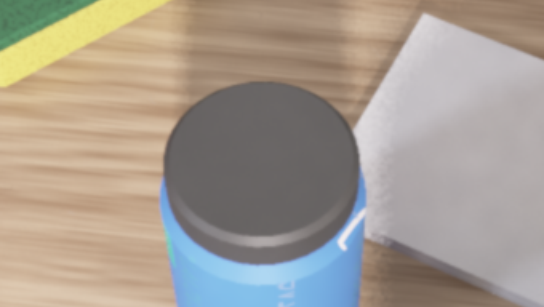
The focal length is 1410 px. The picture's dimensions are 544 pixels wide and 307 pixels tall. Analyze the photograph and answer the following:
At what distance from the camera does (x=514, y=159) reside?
51.6cm

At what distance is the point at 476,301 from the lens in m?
0.491

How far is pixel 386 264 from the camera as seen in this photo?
500 mm

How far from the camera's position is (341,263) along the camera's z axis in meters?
0.418

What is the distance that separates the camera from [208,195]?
0.401 metres

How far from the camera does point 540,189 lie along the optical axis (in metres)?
0.508

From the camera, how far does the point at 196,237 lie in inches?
15.90
